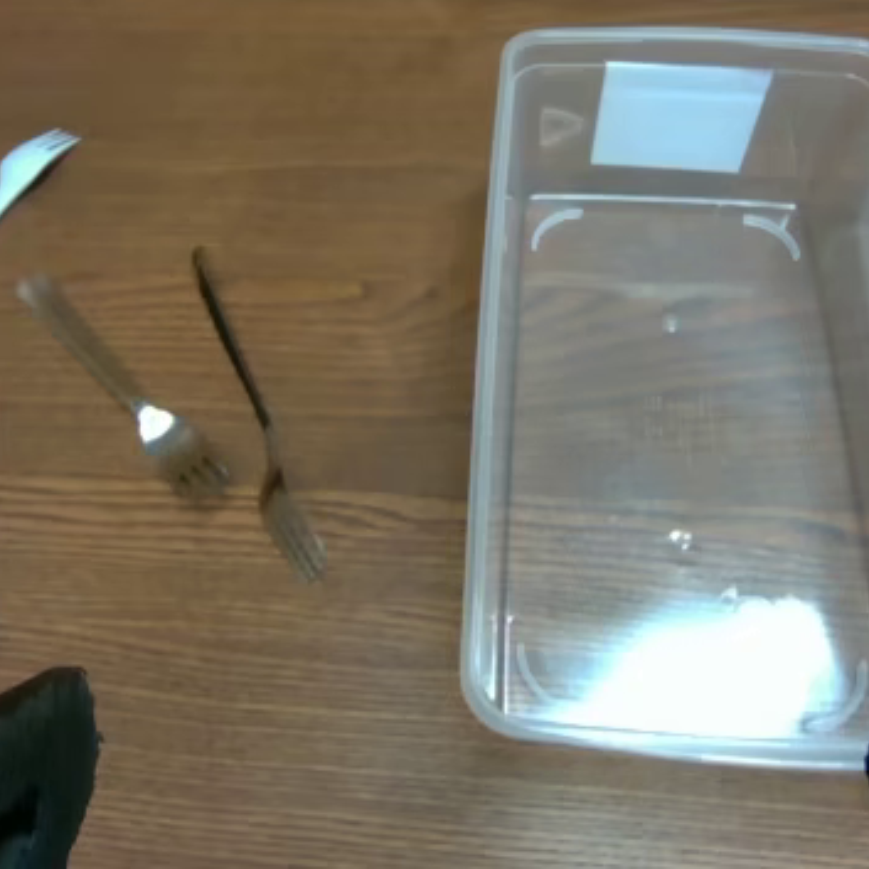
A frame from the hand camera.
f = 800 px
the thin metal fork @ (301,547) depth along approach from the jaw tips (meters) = 0.228
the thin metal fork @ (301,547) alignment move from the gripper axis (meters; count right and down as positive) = [-0.083, 0.134]
